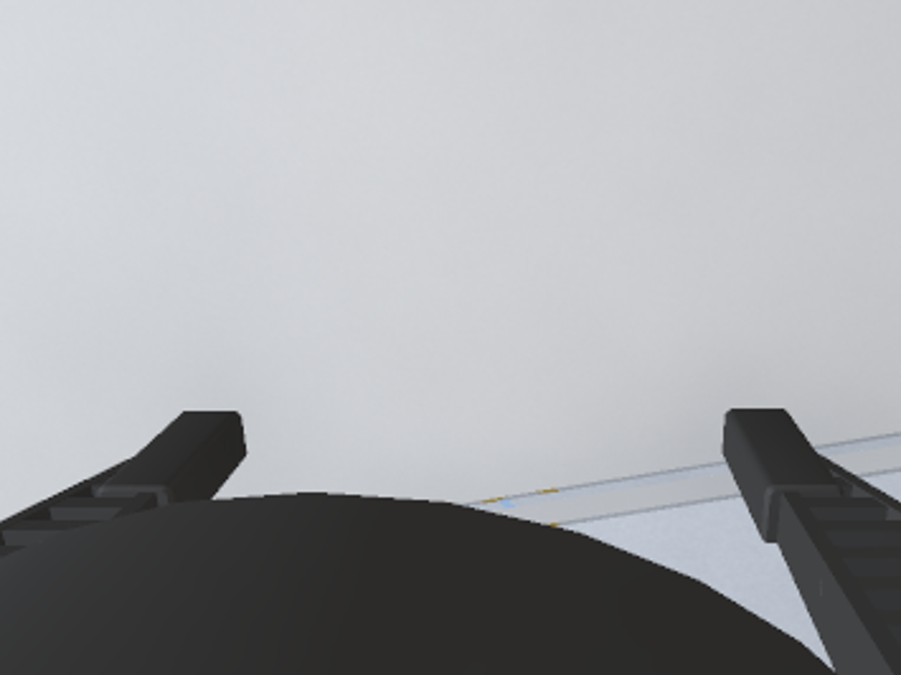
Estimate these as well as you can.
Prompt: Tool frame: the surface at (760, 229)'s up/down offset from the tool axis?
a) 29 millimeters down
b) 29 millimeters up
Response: b) 29 millimeters up

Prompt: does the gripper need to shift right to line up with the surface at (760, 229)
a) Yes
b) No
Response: a) Yes

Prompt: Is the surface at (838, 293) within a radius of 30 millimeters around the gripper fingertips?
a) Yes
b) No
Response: b) No

